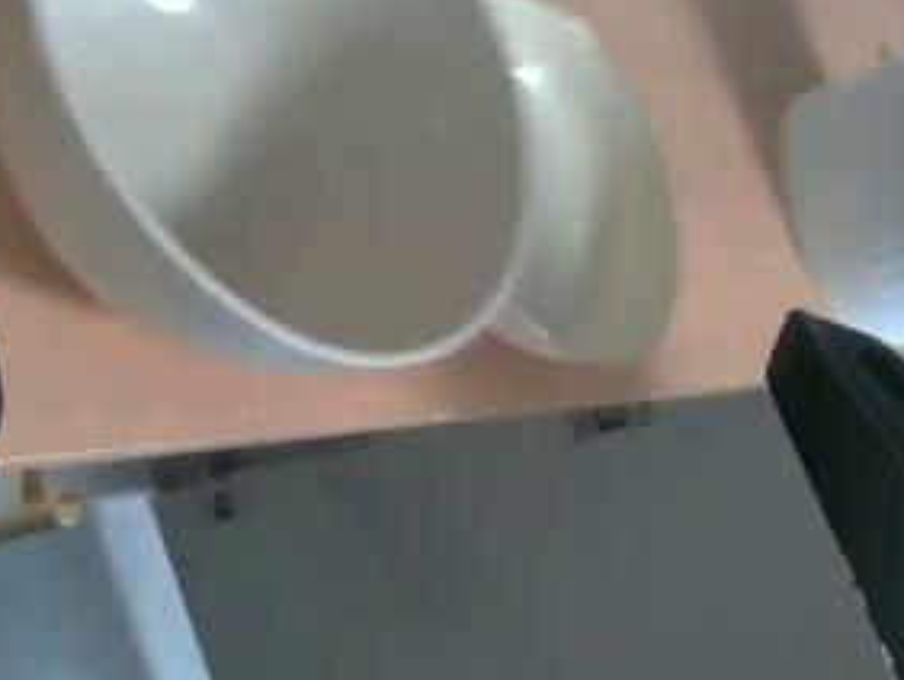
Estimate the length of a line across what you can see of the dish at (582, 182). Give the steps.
Actual size: about 12.9 cm
Edges: (579, 22), (586, 365)
Size in pixels = sqrt((586 - 579)^2 + (365 - 22)^2) = 343 px
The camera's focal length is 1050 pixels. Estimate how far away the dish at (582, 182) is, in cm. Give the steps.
Distance = focal length * actual size / size in pixels = 1050 * 12.9 / 343 = 39.5 cm
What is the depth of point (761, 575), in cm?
60.1
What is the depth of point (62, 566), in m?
1.027
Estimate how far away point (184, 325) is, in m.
0.205
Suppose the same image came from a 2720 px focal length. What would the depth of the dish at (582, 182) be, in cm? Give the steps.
Distance = focal length * actual size / size in pixels = 2720 * 12.9 / 343 = 102.3 cm
